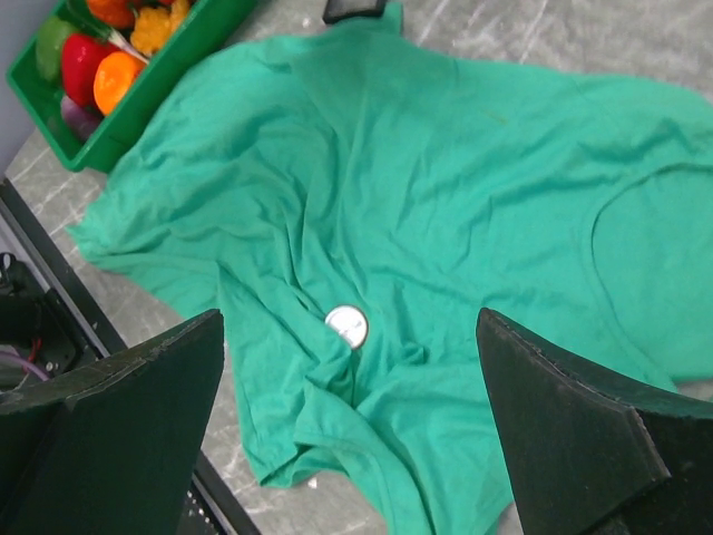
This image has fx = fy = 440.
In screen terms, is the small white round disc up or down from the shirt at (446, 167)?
down
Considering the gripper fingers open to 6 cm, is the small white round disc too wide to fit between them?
no
